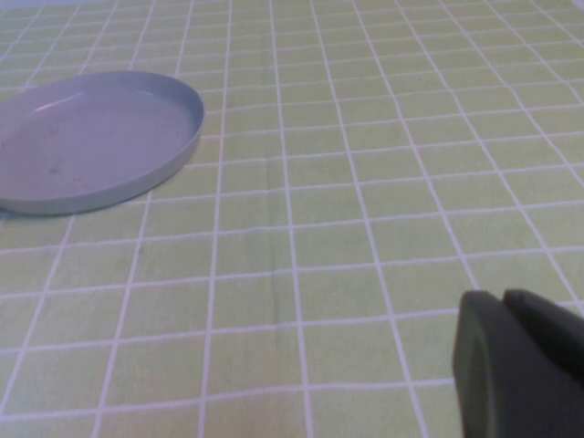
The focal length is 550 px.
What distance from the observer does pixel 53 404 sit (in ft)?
0.898

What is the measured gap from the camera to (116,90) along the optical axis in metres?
0.522

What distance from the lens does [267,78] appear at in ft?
1.753

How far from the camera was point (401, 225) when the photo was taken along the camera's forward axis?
35.8 centimetres

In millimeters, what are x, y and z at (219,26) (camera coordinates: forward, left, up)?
(643, 82, 236)

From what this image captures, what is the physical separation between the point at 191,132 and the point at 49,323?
205 millimetres

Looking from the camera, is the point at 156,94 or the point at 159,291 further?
the point at 156,94

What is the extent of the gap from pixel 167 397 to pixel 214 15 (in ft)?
1.720

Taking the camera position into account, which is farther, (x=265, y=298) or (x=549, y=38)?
(x=549, y=38)

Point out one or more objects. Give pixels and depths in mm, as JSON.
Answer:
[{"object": "grey-blue plate", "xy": [92, 140], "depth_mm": 462}]

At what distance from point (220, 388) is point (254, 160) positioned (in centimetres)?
20.4

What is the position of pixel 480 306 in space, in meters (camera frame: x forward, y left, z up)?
(0.107, -0.037, -0.015)

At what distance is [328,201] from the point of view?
383mm

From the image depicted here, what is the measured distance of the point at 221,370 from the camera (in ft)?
0.926

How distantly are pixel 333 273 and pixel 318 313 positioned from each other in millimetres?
32

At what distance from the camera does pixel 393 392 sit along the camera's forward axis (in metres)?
0.266

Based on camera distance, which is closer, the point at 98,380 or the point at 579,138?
the point at 98,380

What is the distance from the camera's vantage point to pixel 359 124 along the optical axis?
45.9cm
